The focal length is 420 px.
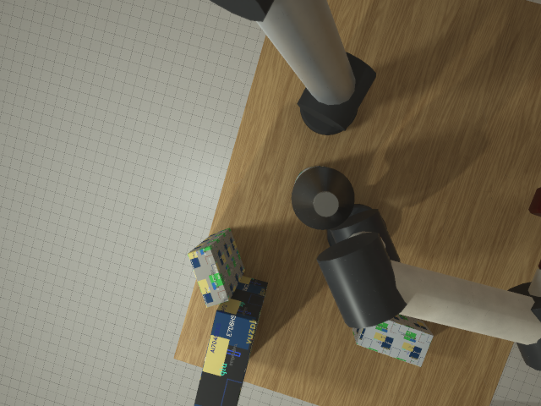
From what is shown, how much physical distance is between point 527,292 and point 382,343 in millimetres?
267

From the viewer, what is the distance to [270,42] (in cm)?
79.7

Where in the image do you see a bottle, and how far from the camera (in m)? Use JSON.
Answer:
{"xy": [322, 197], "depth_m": 0.509}

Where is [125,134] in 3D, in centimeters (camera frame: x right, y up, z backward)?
(-59.8, 28.1, -173.6)

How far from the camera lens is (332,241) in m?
0.791

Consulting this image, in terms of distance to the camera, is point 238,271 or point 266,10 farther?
point 238,271

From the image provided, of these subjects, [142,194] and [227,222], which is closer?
[227,222]

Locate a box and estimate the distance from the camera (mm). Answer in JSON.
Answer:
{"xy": [217, 266], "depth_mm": 658}

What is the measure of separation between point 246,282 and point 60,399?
61.59 inches

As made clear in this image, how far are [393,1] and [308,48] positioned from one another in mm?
484

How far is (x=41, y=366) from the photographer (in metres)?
1.867

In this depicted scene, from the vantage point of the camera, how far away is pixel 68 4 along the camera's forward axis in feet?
5.577

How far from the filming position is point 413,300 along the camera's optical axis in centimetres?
51.9

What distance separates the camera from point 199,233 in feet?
5.756

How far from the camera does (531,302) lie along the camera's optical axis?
0.561m

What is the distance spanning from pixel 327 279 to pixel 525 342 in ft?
0.946

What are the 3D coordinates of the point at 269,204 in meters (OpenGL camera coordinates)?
(-0.002, -0.002, -0.828)

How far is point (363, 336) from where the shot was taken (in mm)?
768

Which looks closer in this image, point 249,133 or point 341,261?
point 341,261
